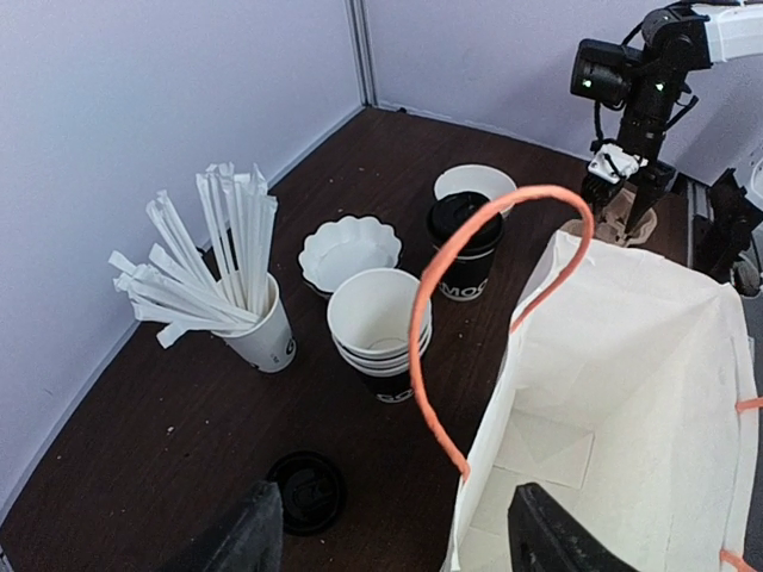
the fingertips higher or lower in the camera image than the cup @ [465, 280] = lower
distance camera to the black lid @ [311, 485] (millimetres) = 376
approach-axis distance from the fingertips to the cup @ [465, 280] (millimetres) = 371
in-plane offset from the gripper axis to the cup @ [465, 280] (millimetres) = 81 to the right; 87 down
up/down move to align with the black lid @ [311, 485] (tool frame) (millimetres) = 243 down
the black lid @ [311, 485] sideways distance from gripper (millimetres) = 86 to the left
